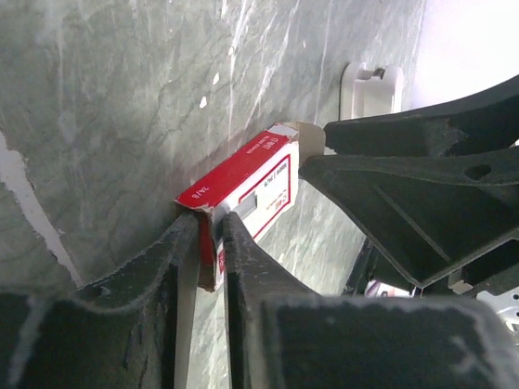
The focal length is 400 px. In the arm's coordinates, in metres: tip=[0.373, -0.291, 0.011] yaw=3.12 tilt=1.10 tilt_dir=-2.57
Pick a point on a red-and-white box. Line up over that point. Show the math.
Red-and-white box: at (252, 175)
Spot straight below the gripper: (191, 210)
Gap right in the picture ≈ 0.019 m
Gap up in the picture ≈ 0.011 m
Picture right, in the arm's axes = (cos(yaw), sin(yaw)) = (cos(3.12), sin(3.12)) = (-1.000, 0.022)
Picture up, in the arm's axes = (-sin(yaw), cos(yaw)) = (-0.022, -1.000)
Move = gap right × picture right + gap up × picture up = 0.019 × (-1.000, 0.022) + 0.011 × (-0.022, -1.000) = (-0.019, -0.011) m
New position = tip + move = (0.373, -0.291) + (-0.019, -0.011) = (0.354, -0.302) m
Distance to move = √((-0.019)² + (-0.011)²) = 0.022 m
Lined up to begin with (within 0.02 m)? 0.022 ≥ 0.02, so no
